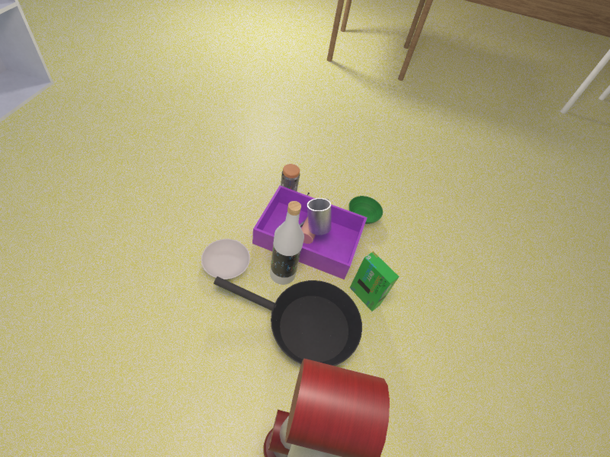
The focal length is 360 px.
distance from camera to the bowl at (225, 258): 1066 mm
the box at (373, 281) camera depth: 958 mm
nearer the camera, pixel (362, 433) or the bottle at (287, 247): pixel (362, 433)
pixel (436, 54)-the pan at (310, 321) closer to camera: the pan at (310, 321)
